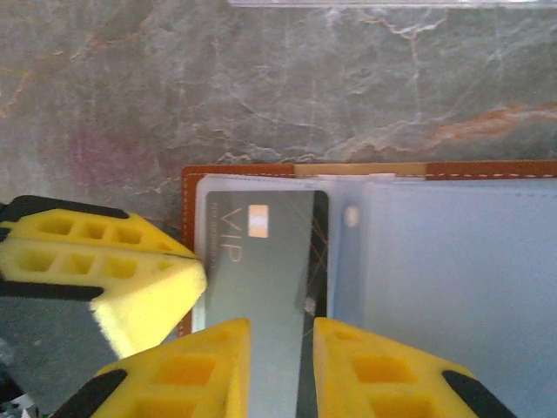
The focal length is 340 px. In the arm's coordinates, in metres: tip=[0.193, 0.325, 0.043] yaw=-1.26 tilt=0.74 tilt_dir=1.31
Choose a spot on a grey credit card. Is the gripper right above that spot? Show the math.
Grey credit card: pixel (261, 261)
Going straight down, the gripper lands at: (316, 314)
Gap right in the image ≈ -0.022 m
Gap up in the image ≈ 0.014 m
Image right, in the arm's axes = (cos(yaw), sin(yaw)) = (cos(-1.26), sin(-1.26)) = (0.306, -0.952)
Image up, in the arm's axes = (-sin(yaw), cos(yaw)) = (0.952, 0.306)
Move = gap right · image right + gap up · image up = -0.022 · (0.306, -0.952) + 0.014 · (0.952, 0.306) = (0.007, 0.025) m
Target = tip + move = (0.193, 0.325) + (0.007, 0.025) = (0.200, 0.350) m
Distance to move = √(0.007² + 0.025²) = 0.026 m
Lined up (within 0.02 m)? 0.026 ≥ 0.02, so no
